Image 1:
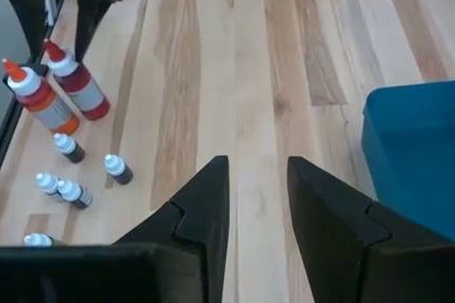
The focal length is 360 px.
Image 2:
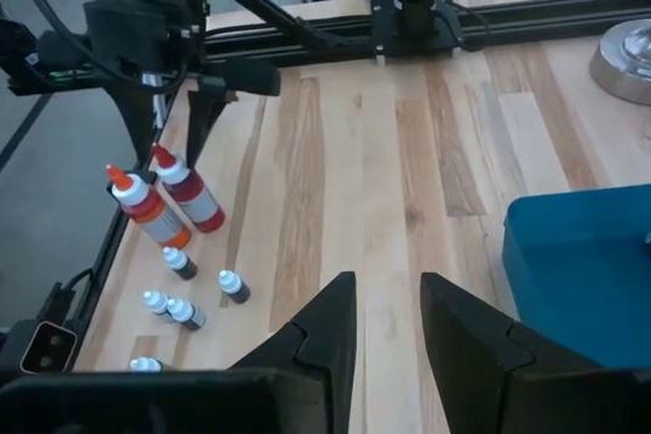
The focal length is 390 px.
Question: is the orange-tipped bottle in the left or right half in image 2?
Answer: Left.

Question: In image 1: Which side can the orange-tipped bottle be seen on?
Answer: Left.

